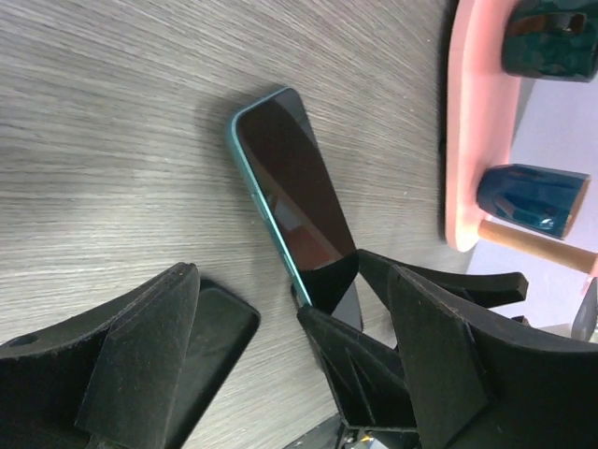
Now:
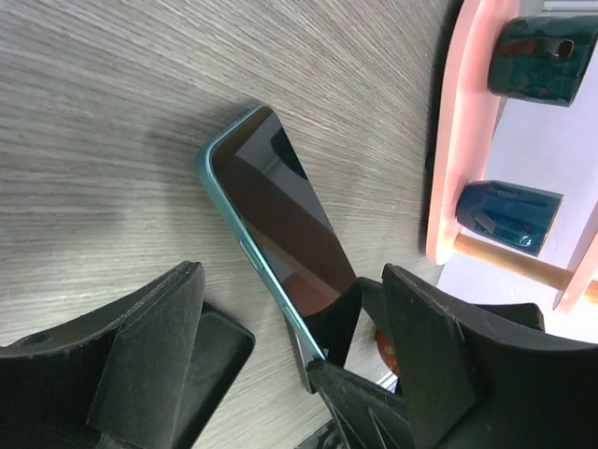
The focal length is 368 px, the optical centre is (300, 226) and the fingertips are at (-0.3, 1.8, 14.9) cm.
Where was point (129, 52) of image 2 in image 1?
[123, 60]
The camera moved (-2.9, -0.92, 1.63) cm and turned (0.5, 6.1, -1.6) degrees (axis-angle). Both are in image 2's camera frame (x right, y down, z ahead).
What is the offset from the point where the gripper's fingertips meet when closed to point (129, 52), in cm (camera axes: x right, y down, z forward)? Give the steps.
Same point in image 1: (123, 60)
Lens distortion: small
Corrected for the turn = (123, 60) rotated by (-0.5, -6.1, 1.6) degrees = (78, 48)
Shift in x = 78 − 129 = -51 px
Pixels from centre = 78 − 300 = -222 px
Depth = (focal length × move right − pixels from centre × move ahead) / shift = (368 × (-2.9) − (-222) × 1.63) / (-51) = (-1067.2 − (-361.86)) / (-51) = -705.34 / (-51) = 13.8 cm
Right of the camera = (x − centre x) × depth / focal length = (129 − 300) × 13.8 / 368 = -6.4 cm
Down from the camera = (y − centre y) × depth / focal length = (52 − 226) × 13.8 / 368 = -6.5 cm
Offset = (right, down, depth) − fingertips = (-6.4, -6.5, 13.8) − (-0.3, 1.8, 14.9) = (-6.1, -8.3, -1.1) cm
Between the fingers? no
